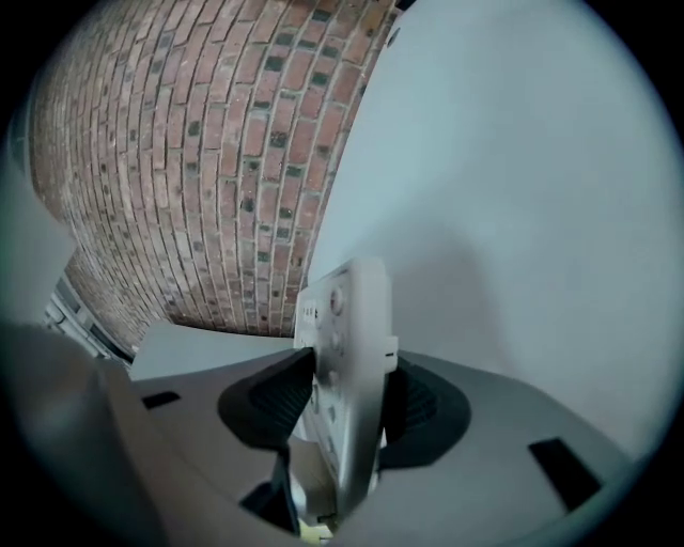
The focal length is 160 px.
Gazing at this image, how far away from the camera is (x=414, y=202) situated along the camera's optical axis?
0.137m

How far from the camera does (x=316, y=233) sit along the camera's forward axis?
19.85 inches

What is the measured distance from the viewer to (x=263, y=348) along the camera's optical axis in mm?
653

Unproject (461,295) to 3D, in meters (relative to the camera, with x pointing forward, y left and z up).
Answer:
(0.088, -0.075, -0.015)

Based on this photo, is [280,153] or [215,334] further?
[215,334]

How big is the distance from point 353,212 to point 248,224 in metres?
0.348

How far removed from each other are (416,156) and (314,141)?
326 mm

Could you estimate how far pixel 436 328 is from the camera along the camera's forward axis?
101mm

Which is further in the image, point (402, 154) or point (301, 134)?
point (301, 134)

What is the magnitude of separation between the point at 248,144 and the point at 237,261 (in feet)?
1.204

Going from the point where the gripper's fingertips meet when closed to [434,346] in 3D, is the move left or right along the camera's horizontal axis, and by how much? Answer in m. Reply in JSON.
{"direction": "right", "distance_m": 0.073}

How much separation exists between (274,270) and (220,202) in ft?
0.943

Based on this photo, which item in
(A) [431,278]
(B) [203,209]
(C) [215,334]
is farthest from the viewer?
(C) [215,334]

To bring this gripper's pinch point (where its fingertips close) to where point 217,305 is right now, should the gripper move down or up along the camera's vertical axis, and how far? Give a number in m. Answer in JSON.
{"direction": "down", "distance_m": 0.093}

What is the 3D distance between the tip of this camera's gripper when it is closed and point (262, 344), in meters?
0.723

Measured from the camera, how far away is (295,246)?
1.701ft

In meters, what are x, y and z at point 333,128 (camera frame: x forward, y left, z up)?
(0.323, 0.021, 0.359)

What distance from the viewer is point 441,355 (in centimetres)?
9.3

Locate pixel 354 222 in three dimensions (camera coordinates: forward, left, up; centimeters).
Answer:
(26.1, -2.0, 8.3)

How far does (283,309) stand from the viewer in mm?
706

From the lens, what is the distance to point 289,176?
380 mm

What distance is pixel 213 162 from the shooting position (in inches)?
11.91

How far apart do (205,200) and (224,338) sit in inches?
23.22

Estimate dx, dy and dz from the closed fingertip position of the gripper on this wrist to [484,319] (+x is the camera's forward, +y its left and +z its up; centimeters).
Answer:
(-3.5, -8.7, 2.6)

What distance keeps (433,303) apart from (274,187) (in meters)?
0.455

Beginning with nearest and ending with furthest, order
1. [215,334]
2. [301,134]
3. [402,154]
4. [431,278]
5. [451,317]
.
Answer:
[451,317], [431,278], [402,154], [301,134], [215,334]

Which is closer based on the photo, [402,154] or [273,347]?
[402,154]
